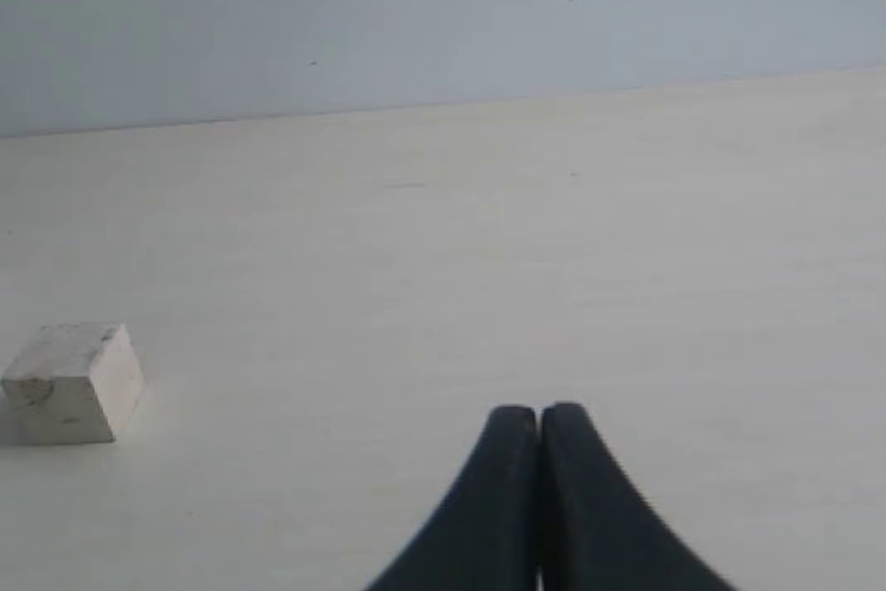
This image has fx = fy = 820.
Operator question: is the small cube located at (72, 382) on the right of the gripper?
Nope

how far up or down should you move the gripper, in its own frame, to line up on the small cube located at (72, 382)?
11.2 cm down

